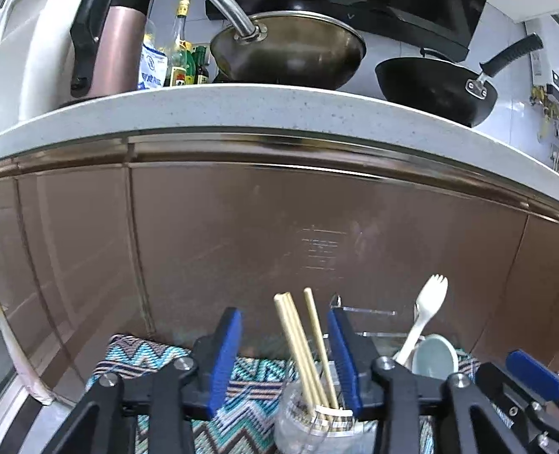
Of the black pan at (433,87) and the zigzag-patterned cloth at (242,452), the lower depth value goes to the zigzag-patterned cloth.
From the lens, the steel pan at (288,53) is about 15 inches away.
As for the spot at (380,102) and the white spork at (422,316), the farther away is the spot at (380,102).
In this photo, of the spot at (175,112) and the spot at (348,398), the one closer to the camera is the spot at (348,398).
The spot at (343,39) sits 15 inches from the camera.
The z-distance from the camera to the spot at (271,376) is 12 inches.
